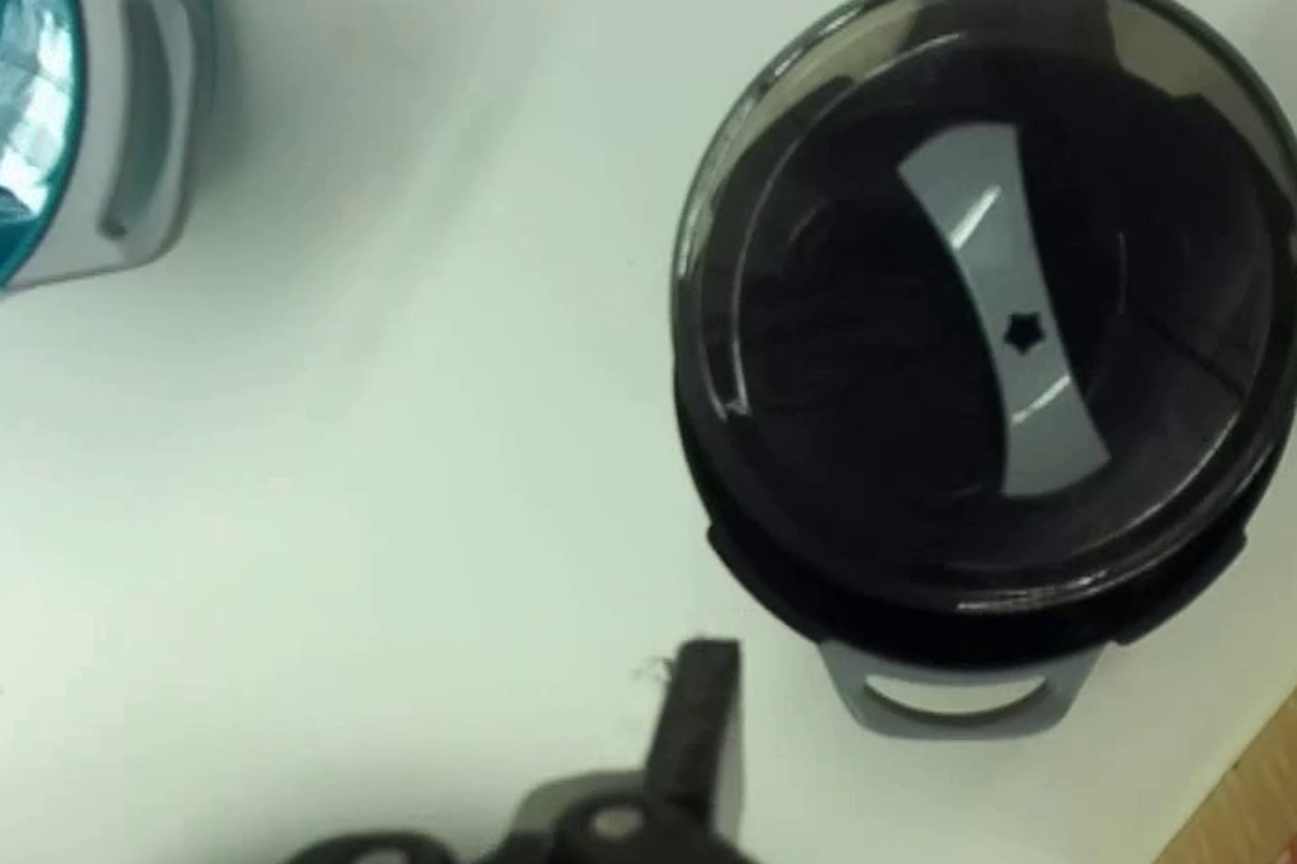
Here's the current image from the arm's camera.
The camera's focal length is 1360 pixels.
- Before I pick it up, is the black pot at (975,635) wider than 5 cm? Write 1 for yes and 0 for no.
- 1
- In the real world, how wide is the lid at (837,378)? Answer in a sentence.
- The lid at (837,378) is approximately 12.4 cm in width.
- depth from camera for the black pot at (975,635)
Answer in a sentence.
- The picture puts the black pot at (975,635) at a depth of 25.7 cm.
